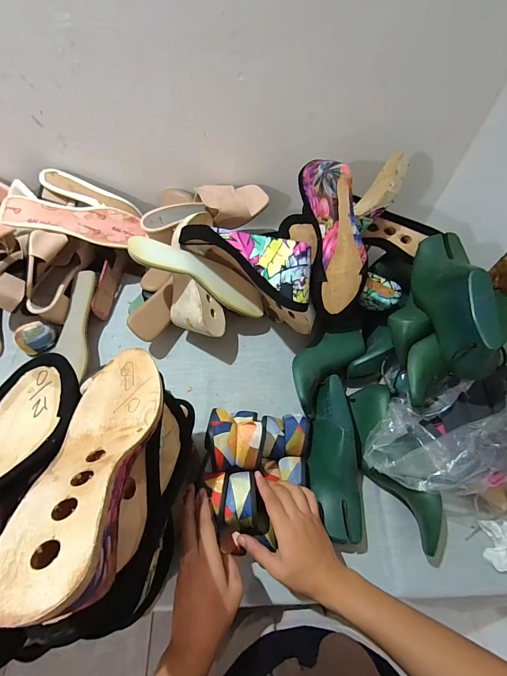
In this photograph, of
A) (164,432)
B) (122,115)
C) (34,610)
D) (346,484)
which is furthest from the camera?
(122,115)

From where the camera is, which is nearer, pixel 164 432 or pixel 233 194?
pixel 164 432

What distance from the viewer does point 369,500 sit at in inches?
19.29

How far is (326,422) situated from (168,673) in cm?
31.9

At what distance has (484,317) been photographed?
15.13 inches

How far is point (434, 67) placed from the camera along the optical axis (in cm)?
55.0

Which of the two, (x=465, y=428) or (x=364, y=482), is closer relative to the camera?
(x=465, y=428)

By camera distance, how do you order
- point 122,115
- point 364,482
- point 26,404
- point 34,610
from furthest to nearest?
1. point 122,115
2. point 364,482
3. point 26,404
4. point 34,610

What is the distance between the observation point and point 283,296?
18.33 inches

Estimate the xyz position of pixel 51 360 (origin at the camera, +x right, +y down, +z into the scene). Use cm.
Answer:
(-20.8, 2.3, 33.9)

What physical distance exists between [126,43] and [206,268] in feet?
1.12

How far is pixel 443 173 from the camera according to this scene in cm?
65.9

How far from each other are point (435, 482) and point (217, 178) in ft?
2.06

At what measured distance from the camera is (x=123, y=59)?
501 mm

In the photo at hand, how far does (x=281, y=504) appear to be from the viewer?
1.300ft

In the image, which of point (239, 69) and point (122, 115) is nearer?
point (239, 69)

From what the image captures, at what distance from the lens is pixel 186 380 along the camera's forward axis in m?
0.58

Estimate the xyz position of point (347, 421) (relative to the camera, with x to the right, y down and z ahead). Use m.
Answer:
(0.132, 0.117, 0.464)

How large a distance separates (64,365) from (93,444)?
0.10 metres

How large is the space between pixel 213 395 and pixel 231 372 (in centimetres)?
5.2

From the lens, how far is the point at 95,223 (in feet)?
1.95

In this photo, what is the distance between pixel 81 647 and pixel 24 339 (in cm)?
92.2

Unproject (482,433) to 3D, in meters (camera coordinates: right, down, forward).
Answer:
(0.278, 0.116, 0.400)
